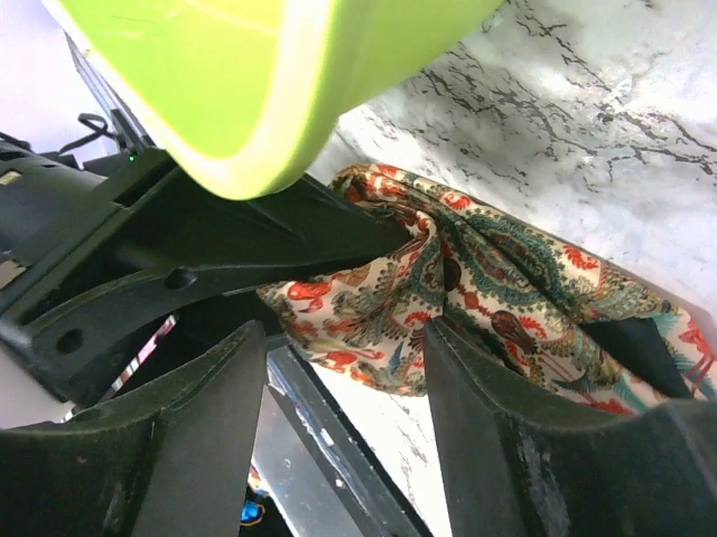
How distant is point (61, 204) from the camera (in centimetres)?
14.5

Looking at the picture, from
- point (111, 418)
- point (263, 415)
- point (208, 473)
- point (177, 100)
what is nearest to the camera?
point (111, 418)

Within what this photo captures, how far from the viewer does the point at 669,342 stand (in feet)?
0.36

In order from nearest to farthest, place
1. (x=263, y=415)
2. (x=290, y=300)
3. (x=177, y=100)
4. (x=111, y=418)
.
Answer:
(x=111, y=418) → (x=177, y=100) → (x=290, y=300) → (x=263, y=415)

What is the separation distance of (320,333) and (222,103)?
0.261 feet

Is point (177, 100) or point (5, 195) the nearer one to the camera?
point (177, 100)

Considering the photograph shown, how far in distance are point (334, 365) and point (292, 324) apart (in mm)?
25

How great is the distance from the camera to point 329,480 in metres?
0.42

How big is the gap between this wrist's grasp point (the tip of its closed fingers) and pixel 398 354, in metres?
0.02

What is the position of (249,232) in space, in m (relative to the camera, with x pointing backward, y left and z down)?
(-0.146, 0.037, -0.013)

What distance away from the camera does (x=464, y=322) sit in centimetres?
15.7

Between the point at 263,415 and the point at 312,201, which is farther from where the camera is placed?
the point at 263,415

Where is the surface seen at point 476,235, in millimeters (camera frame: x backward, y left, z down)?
(-143, -37, -11)

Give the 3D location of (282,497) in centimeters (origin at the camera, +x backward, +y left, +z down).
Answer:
(-69.0, 12.4, 35.8)

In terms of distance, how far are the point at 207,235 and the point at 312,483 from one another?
0.44 meters

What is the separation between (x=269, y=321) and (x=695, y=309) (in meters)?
0.15

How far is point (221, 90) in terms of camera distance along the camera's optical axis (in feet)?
0.41

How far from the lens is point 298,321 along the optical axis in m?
0.15

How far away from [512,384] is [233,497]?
0.243ft

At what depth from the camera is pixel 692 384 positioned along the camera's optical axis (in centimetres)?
11.0

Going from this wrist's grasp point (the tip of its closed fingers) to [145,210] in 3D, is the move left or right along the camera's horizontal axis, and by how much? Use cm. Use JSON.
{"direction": "left", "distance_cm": 6.0}

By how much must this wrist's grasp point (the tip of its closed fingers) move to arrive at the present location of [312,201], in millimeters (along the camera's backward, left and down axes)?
(-10, 12, -45)

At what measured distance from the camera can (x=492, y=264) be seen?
0.14 metres

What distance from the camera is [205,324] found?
184mm

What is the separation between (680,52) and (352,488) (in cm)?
37.8

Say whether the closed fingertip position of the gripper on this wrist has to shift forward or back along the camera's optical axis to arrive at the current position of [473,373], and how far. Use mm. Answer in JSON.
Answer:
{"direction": "back", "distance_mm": 54}

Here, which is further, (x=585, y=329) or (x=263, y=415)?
(x=263, y=415)
